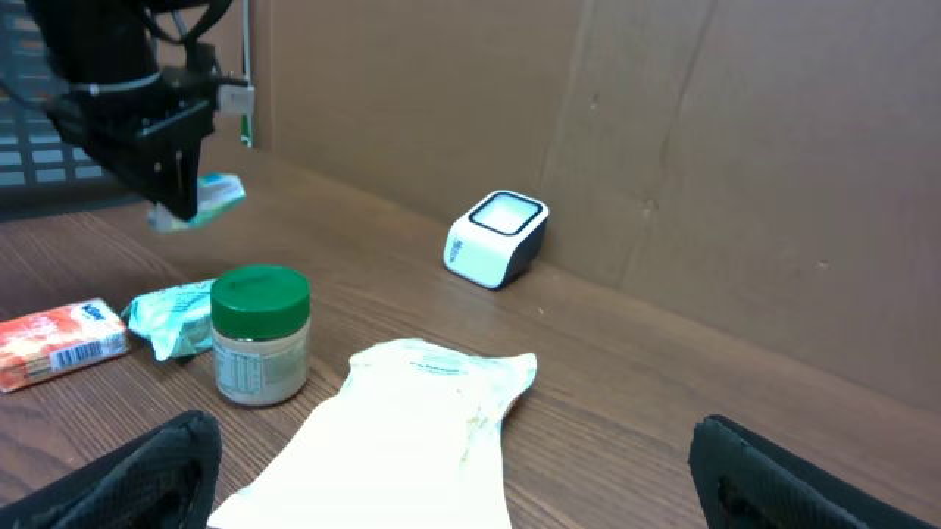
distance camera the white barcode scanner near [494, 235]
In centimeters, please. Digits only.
57.0
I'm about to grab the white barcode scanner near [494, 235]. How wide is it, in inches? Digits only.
4.3
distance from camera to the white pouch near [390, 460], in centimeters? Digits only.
29.1
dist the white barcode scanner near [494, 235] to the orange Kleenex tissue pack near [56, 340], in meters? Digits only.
0.410
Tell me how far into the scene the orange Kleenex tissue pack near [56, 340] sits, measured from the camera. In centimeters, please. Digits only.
33.6
